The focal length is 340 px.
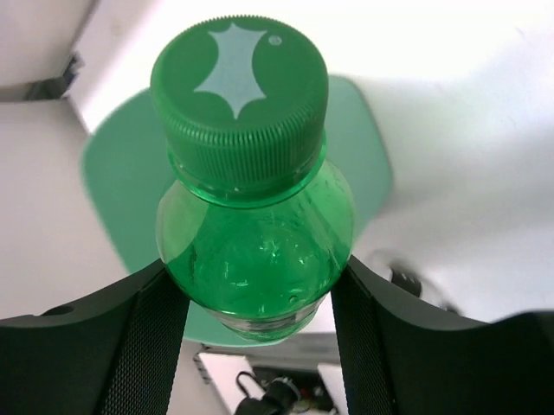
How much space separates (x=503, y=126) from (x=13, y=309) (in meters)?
0.852

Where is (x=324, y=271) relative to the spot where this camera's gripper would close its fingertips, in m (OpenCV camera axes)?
(0.020, 0.001, -0.051)

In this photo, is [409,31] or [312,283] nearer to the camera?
[312,283]

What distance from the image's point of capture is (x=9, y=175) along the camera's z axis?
69.4cm

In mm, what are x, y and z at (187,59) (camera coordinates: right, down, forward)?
(-18, -30, 67)

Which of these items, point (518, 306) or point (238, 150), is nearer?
point (238, 150)

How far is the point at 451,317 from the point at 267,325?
58 millimetres

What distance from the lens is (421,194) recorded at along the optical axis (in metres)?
0.405

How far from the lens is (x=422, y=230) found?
42.1cm

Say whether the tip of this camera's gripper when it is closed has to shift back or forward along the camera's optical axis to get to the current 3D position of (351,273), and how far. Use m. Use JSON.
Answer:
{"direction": "back", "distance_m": 0.038}

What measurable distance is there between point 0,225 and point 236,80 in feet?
2.670

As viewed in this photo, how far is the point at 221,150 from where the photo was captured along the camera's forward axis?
6.1 centimetres

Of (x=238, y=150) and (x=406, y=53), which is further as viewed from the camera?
(x=406, y=53)

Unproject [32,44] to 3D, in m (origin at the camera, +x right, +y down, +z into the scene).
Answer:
(-0.458, -0.315, 0.628)

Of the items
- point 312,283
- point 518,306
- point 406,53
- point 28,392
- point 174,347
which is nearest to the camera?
point 28,392

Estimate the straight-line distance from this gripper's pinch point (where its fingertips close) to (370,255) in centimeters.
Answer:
36.0

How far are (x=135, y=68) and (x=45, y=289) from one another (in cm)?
48.6

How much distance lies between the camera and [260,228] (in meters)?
0.083

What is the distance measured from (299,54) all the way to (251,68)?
0.010 m

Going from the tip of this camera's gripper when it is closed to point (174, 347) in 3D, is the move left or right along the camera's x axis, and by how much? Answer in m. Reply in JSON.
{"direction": "left", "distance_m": 0.030}

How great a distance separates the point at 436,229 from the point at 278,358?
0.451 m

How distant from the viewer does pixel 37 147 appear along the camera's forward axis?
74.4cm

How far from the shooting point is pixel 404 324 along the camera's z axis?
2.58 inches

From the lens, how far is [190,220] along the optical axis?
0.087 meters

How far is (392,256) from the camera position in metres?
0.459

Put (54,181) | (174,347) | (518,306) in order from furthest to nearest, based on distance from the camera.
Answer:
(54,181)
(518,306)
(174,347)

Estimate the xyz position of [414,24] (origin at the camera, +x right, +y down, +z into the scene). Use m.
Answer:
(0.140, -0.193, 0.343)
